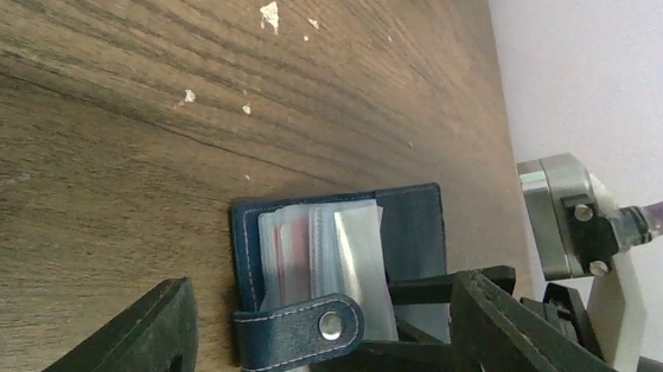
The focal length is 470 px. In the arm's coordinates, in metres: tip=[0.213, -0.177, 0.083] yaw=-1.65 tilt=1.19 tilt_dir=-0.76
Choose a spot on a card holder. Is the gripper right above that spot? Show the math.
Card holder: at (254, 329)
Where the gripper would land: (101, 307)
Error right in the image ≈ 0.052 m
Error up in the image ≈ -0.007 m
Image right, in the arm's axes = (cos(yaw), sin(yaw)) = (cos(-1.65), sin(-1.65)) = (-0.079, -0.997)
Image up, in the arm's axes = (-sin(yaw), cos(yaw)) = (0.997, -0.079)
Move = error right × image right + error up × image up = 0.052 × (-0.079, -0.997) + (-0.007) × (0.997, -0.079) = (-0.011, -0.051) m
Goal = tip + move = (0.213, -0.177) + (-0.011, -0.051) = (0.202, -0.228) m
Distance to move = √((-0.011)² + (-0.051)²) = 0.052 m
Lined up (within 0.02 m)? 0.052 ≥ 0.02, so no
